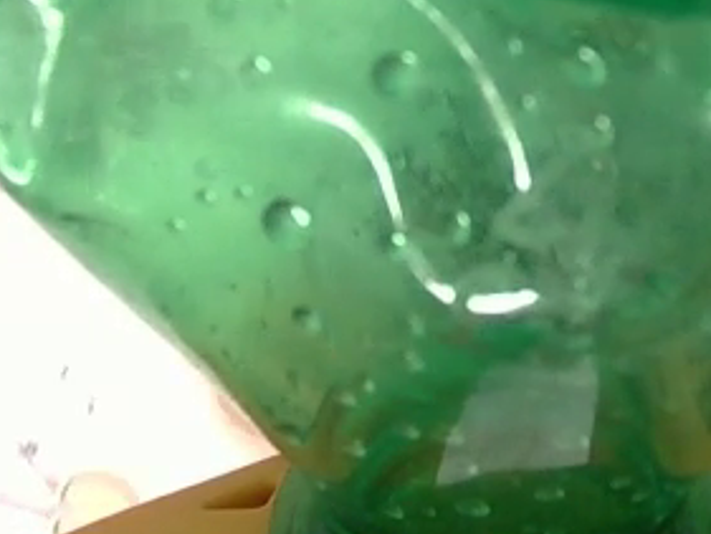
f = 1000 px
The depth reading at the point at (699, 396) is 6.0 cm.
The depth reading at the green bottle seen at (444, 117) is 5.1 cm.
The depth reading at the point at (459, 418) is 5.9 cm.
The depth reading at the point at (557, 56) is 4.9 cm.
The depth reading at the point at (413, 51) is 5.0 cm.
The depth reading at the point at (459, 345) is 5.7 cm.
